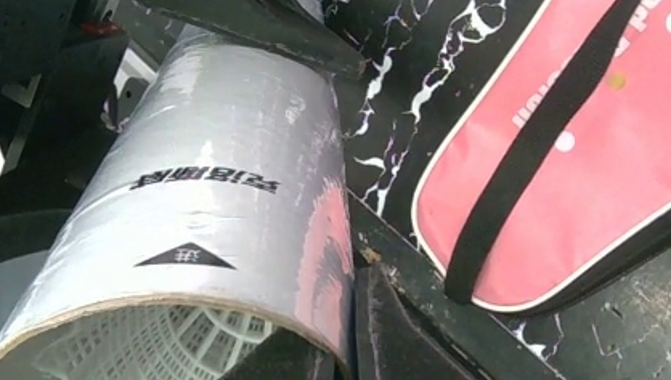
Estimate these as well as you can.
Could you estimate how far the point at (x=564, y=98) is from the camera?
34.7 centimetres
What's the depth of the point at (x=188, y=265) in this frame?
10.6 centimetres
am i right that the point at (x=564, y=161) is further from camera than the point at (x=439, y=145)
no
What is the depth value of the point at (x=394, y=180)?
42.8 centimetres
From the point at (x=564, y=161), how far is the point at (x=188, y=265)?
28.4 centimetres
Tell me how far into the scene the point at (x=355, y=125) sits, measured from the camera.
44.4 centimetres
